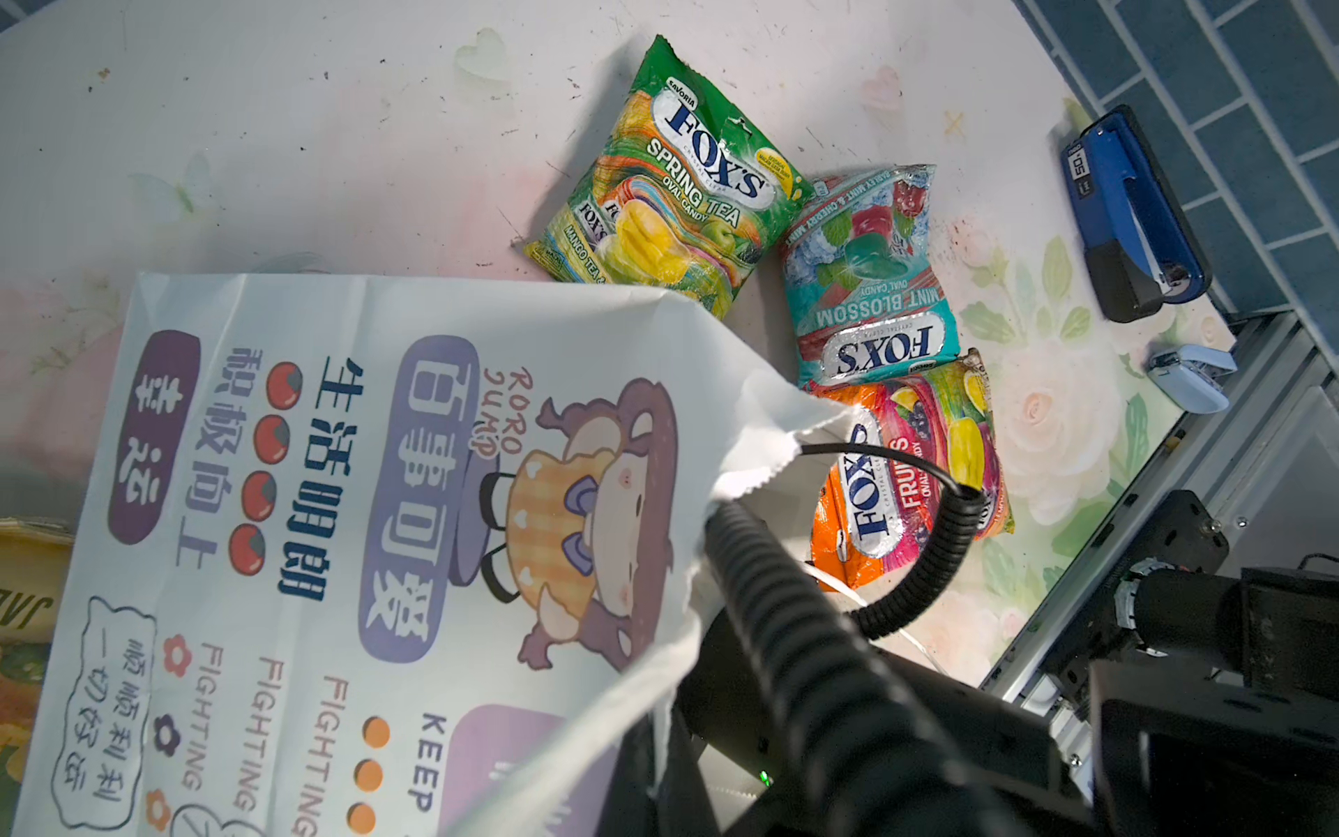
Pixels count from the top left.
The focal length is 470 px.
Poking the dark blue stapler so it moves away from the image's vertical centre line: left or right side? Left.
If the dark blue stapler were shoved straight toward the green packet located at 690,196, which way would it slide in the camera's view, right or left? Left.
